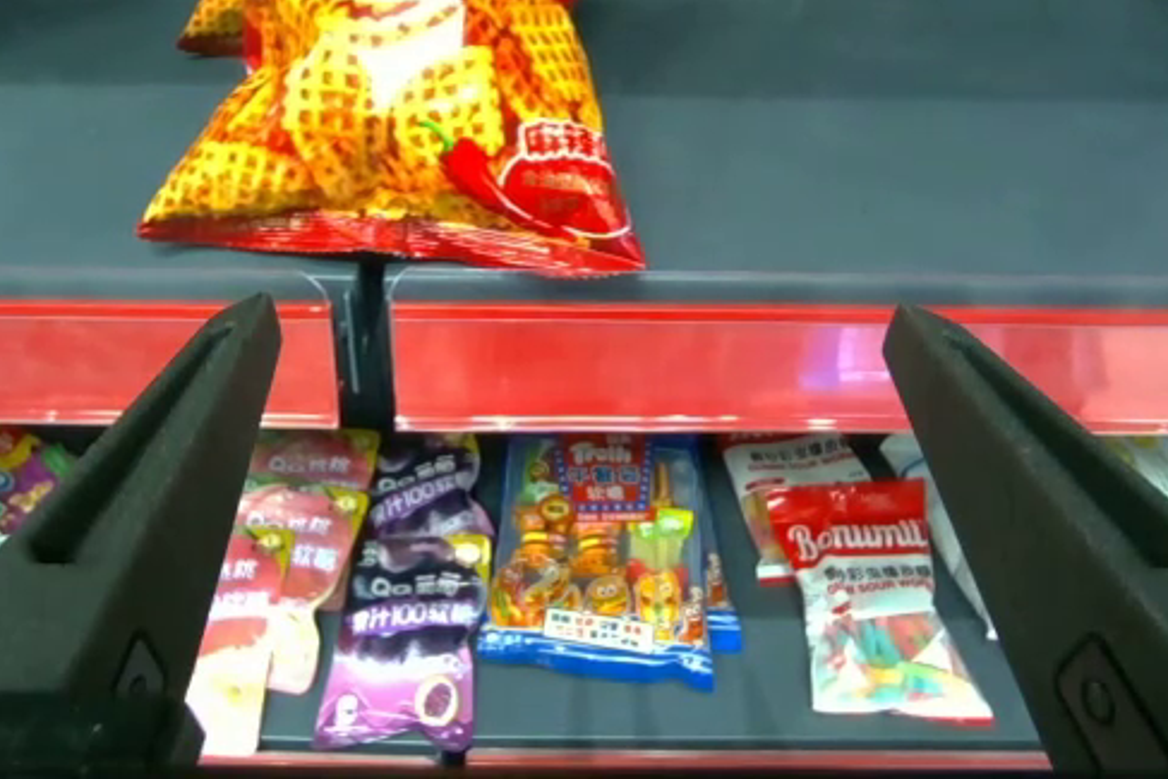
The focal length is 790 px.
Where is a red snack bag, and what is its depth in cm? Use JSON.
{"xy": [852, 530], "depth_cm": 63.7}
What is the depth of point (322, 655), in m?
0.562
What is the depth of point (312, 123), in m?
0.204
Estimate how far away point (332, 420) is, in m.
0.237
